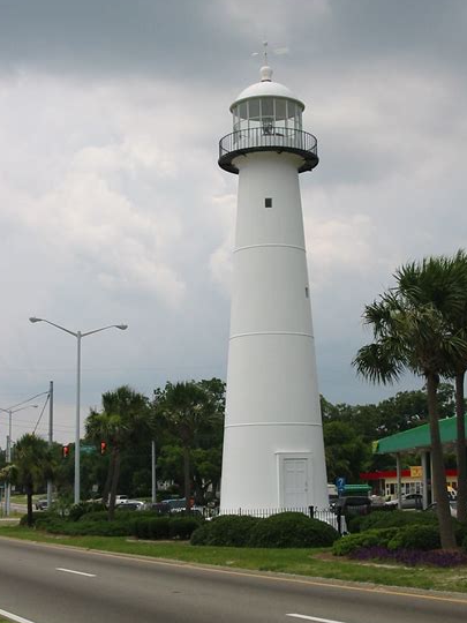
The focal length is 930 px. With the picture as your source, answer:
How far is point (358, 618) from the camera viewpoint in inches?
529

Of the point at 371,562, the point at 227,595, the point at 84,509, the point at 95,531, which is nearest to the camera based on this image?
the point at 227,595

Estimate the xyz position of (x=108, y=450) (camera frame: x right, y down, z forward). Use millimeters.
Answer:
(-6064, 6767, 45068)

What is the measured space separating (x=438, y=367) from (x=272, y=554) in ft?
21.8

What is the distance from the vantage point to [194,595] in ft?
55.6

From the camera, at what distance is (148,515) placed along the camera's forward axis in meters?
40.5

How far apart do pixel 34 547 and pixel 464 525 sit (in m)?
16.9

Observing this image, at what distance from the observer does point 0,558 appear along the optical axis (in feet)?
89.7

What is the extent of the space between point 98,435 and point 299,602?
28.6 meters

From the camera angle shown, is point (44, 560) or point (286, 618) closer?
point (286, 618)

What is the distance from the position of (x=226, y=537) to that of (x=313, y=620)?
15.1 metres

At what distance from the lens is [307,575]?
20.2 metres

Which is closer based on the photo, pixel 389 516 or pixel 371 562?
pixel 371 562

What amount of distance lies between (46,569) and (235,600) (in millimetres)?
8787

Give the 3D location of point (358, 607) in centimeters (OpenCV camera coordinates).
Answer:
(201, 478, 1486)

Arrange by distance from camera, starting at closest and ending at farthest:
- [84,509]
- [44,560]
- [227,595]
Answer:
[227,595], [44,560], [84,509]

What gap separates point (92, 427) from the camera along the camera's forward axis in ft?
142

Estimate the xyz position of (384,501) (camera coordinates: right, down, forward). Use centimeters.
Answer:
(1229, 1543, 7489)

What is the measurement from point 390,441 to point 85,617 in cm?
4585

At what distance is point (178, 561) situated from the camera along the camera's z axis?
2519 cm

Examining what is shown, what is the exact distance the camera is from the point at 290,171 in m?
35.0

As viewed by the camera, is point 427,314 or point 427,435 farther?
point 427,435

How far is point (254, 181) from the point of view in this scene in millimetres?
34547
